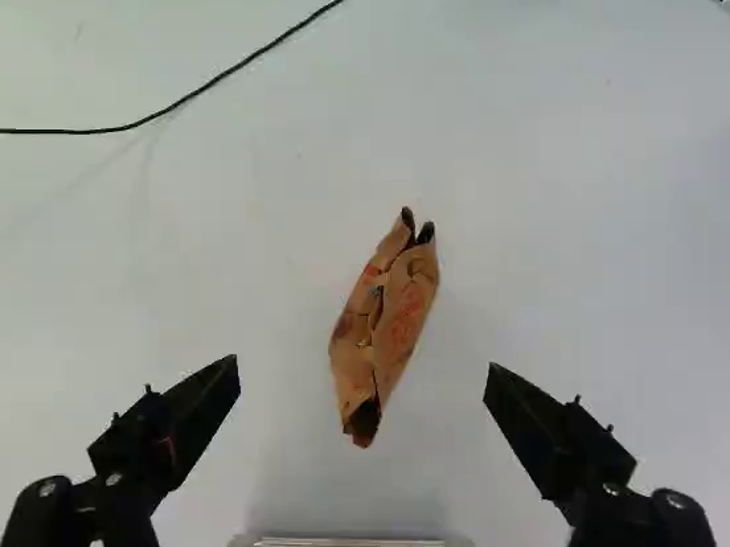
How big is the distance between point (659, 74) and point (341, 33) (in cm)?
93.1

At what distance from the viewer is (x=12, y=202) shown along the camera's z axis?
84.0 centimetres

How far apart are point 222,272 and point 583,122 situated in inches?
42.44

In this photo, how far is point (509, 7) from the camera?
96.6 centimetres

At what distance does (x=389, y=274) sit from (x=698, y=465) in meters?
1.016

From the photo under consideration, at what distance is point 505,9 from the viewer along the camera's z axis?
96.4cm

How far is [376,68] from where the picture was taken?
92.3 cm

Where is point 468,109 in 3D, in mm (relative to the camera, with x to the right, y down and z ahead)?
(285, -453, 912)

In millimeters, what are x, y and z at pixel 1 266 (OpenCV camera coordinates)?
(-981, -21, 813)

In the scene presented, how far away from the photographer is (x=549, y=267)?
848 mm

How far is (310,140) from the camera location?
88.8 centimetres

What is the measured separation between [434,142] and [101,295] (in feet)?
3.223

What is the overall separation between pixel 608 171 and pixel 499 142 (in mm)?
316

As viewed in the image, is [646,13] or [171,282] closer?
[171,282]

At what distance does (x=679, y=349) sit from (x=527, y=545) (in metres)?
0.651

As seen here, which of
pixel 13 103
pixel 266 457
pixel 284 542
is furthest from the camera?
pixel 13 103

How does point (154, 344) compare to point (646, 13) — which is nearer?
point (154, 344)

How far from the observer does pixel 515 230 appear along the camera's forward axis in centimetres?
86.2

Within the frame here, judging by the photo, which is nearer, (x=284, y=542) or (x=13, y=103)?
(x=284, y=542)

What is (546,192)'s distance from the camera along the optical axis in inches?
34.71

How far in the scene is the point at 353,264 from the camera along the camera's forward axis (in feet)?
2.758

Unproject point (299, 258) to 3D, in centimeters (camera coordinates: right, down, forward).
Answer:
(-17.6, -4.0, 84.1)

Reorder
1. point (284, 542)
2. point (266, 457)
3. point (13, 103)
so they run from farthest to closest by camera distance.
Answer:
point (13, 103), point (266, 457), point (284, 542)
